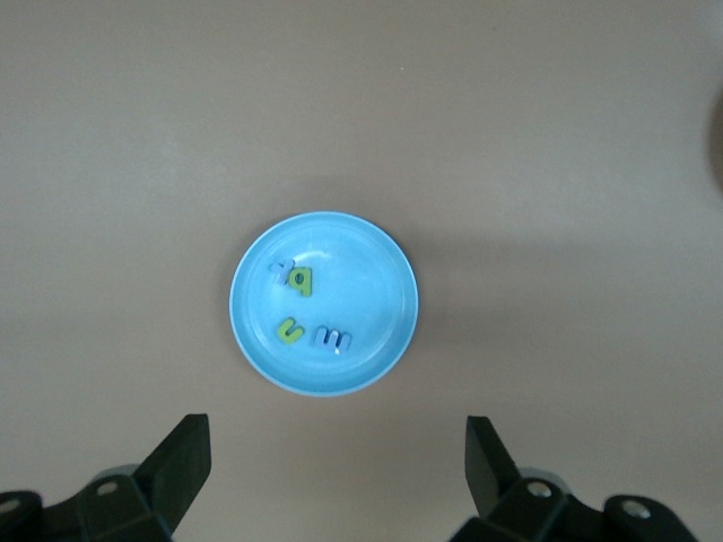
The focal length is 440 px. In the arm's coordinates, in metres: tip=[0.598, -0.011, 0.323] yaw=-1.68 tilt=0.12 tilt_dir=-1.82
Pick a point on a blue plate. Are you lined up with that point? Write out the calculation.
Blue plate: at (324, 299)
Where the gripper would land: (322, 301)
Offset right in the image ≈ 0.004 m
Offset up in the image ≈ 0.001 m
Image right, in the arm's axes = (cos(yaw), sin(yaw)) = (cos(-1.68), sin(-1.68)) = (-0.109, -0.994)
Image up, in the arm's axes = (-sin(yaw), cos(yaw)) = (0.994, -0.109)
Move = offset right * image right + offset up * image up = 0.004 * (-0.109, -0.994) + 0.001 * (0.994, -0.109) = (0.001, -0.004) m
Target = tip + move = (0.598, -0.011) + (0.001, -0.004) = (0.599, -0.015) m
Length of the move = sqrt(0.001^2 + (-0.004)^2) = 0.004 m
Lined up (within 0.02 m)? 0.004 < 0.02, so yes
